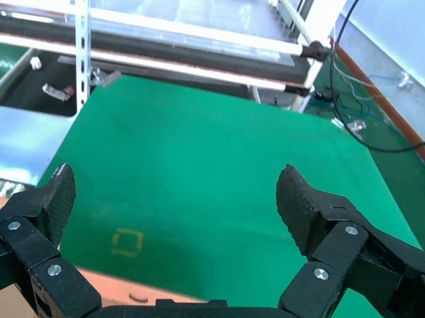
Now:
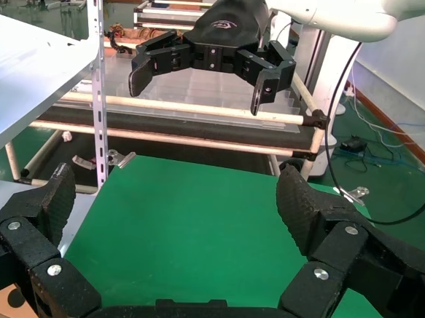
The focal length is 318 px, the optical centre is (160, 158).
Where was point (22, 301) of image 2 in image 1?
out of view
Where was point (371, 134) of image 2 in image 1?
[343, 86]
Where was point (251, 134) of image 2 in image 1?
[245, 64]
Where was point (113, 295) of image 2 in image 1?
[102, 218]
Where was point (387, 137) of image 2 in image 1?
[358, 90]
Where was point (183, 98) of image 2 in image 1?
[172, 19]
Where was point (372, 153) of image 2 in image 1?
[343, 104]
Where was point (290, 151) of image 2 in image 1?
[283, 85]
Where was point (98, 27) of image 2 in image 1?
out of view
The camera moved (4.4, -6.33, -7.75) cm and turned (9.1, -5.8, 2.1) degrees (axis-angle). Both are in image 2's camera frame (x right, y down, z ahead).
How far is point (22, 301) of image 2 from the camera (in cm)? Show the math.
Match in image 1: out of view, so can't triangulate
Depth by eye ≈ 39.7 cm
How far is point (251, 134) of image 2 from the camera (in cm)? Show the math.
Match in image 1: (245, 64)
Lens distortion: small
Without the rotation = (245, 64) rotated by (-9.1, 5.8, -2.1) degrees = (274, 111)
Shift in x = 274 - 251 = 23 px
Pixels from centre = 274 - 160 = 114 px
Depth = (focal length × move right - pixels from centre × move ahead) / shift = (318 × 4.4 - 114 × (-7.75)) / 23 = (1399.2 - (-883.5)) / 23 = 2282.7 / 23 = 99.2 cm
